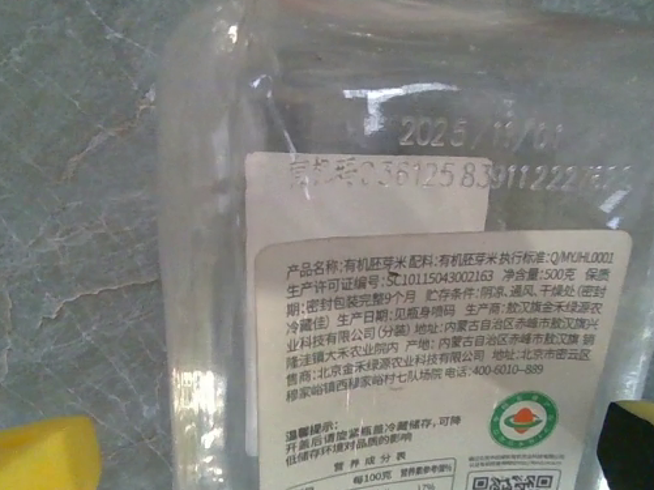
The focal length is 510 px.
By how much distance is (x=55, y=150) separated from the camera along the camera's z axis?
142mm

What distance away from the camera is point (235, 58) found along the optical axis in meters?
0.116

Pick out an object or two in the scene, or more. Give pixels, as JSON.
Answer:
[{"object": "white printed label", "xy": [439, 316]}]

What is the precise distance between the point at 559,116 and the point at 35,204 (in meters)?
0.140

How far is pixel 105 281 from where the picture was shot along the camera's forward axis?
0.155 metres

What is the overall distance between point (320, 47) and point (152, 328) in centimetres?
9.9

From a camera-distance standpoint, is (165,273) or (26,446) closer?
(26,446)

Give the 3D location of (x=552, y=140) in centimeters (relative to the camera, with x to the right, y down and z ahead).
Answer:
(4.9, -2.3, 10.9)

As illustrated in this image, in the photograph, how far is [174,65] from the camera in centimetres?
12.9

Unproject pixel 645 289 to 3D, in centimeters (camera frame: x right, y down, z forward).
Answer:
(8.3, 1.2, 13.0)

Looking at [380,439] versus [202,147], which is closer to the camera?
[380,439]

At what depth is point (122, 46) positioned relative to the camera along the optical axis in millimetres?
129

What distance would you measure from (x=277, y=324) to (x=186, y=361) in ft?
0.260

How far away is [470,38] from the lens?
10.8 centimetres

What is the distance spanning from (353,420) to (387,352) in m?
0.014

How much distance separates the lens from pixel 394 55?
107 mm

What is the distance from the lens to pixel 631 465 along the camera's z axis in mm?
82
